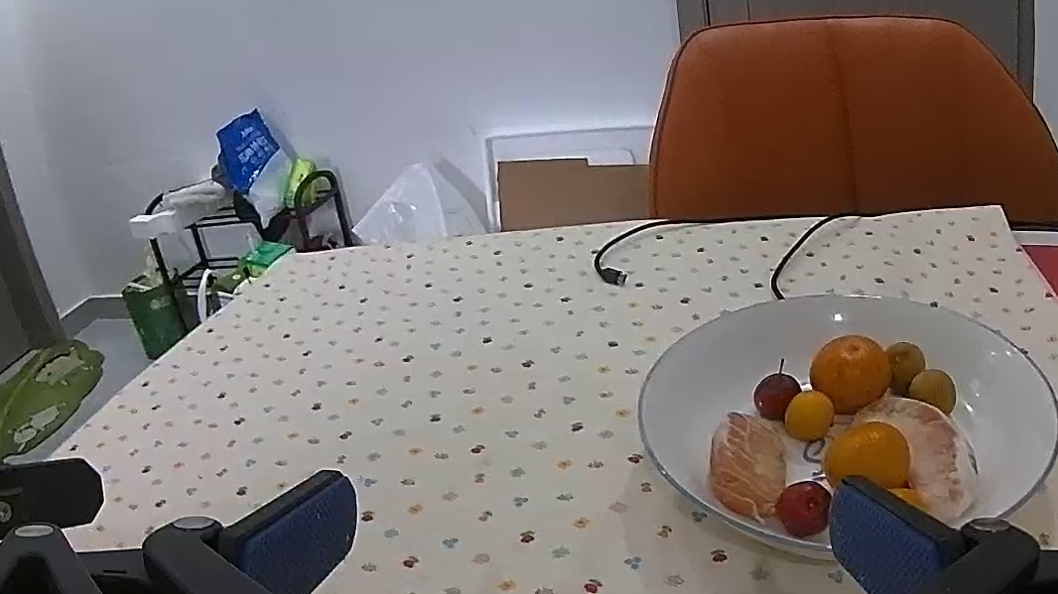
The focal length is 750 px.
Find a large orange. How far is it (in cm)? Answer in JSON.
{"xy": [852, 373], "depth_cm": 36.2}
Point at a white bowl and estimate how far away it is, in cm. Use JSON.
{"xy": [1015, 376], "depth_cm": 33.7}
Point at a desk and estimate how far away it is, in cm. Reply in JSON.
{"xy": [469, 381], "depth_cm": 46.7}
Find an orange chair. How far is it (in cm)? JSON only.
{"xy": [857, 113], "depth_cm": 77.0}
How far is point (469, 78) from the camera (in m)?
1.850
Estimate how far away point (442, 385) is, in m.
0.468
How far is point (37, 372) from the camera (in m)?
2.169
